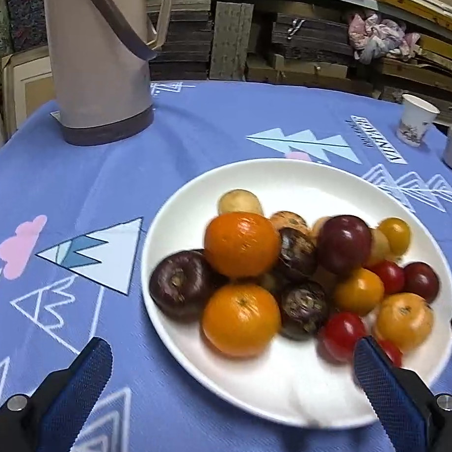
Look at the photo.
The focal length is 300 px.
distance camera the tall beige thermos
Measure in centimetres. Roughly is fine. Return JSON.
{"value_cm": 28}
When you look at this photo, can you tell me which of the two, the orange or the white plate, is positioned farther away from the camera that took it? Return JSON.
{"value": "white plate"}
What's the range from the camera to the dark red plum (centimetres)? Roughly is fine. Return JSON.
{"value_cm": 18}
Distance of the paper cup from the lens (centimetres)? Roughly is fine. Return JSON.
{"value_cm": 42}
